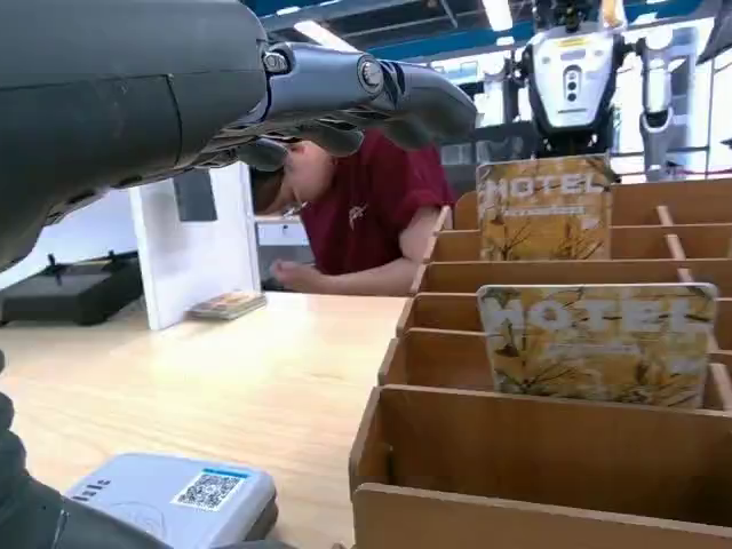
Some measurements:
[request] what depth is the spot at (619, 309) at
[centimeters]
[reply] about 12 cm
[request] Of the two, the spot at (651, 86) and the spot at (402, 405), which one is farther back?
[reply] the spot at (651, 86)
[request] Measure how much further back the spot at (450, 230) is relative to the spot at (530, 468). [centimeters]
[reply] about 11 cm
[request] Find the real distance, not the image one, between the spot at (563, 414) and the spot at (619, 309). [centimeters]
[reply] about 4 cm
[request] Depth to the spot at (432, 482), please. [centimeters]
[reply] about 16 cm
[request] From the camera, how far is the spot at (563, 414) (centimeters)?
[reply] about 14 cm
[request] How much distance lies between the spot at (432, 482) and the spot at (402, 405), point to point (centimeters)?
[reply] about 3 cm
